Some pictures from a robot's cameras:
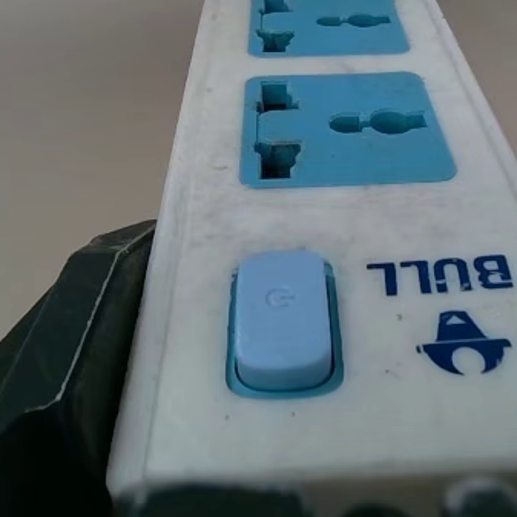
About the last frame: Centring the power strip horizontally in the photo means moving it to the left.
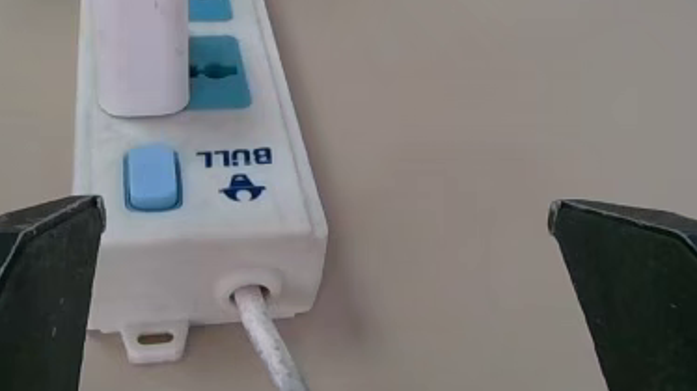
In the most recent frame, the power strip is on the left.
